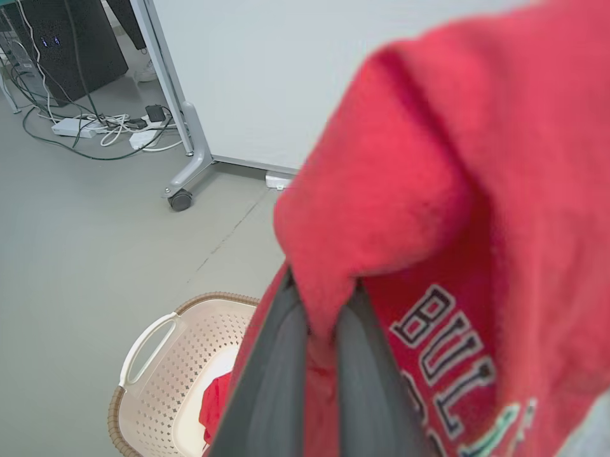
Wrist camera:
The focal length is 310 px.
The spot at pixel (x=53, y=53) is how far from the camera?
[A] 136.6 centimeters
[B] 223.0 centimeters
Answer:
[A] 136.6 centimeters
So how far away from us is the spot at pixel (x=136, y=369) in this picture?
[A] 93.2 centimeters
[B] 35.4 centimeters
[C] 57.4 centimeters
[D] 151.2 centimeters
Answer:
[C] 57.4 centimeters
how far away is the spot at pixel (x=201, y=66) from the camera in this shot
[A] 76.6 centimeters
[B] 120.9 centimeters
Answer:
[A] 76.6 centimeters
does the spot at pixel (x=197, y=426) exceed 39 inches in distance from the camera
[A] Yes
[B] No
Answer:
[B] No
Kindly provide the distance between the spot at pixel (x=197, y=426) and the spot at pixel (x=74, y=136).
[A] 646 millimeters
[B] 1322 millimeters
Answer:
[B] 1322 millimeters
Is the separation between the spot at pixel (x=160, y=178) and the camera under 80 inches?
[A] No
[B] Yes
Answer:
[B] Yes
